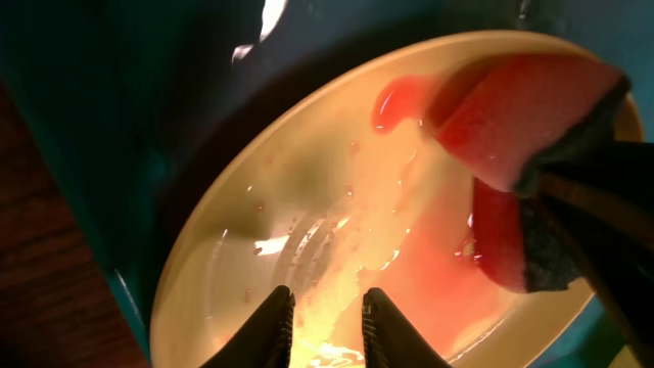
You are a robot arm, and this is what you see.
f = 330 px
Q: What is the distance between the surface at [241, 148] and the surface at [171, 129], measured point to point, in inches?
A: About 0.7 in.
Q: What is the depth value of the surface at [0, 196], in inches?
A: Around 3.2 in.
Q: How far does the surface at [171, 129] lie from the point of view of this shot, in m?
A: About 0.086 m.
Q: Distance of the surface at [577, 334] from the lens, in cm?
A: Approximately 21.8 cm.
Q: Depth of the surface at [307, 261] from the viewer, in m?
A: Around 0.117 m.
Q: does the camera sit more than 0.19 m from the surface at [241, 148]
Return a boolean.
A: False
